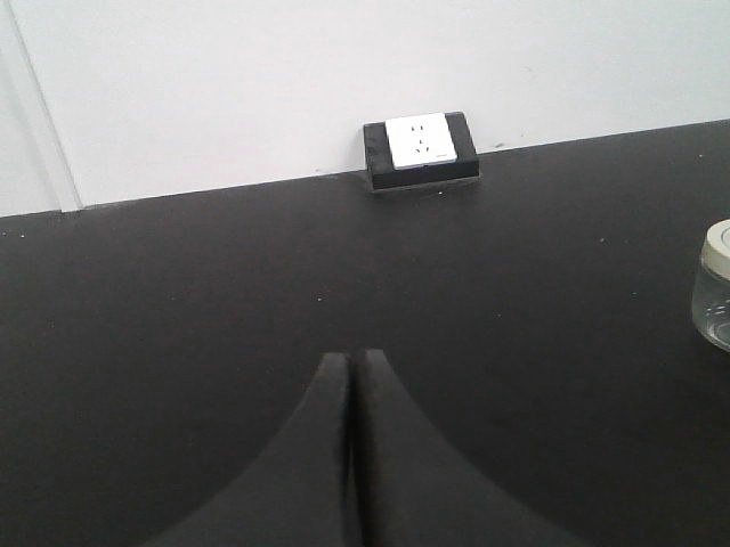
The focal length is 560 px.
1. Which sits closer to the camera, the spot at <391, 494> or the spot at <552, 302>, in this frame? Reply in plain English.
Should be the spot at <391, 494>.
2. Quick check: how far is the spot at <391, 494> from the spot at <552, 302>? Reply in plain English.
Just about 46.1 cm.
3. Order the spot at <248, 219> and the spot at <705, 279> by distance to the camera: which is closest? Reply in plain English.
the spot at <705, 279>
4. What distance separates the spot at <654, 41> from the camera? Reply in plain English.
Maybe 80.1 cm.
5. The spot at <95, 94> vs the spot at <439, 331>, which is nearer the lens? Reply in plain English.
Going with the spot at <439, 331>.
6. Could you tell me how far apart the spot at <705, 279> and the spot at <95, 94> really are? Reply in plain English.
My estimate is 73.4 cm.
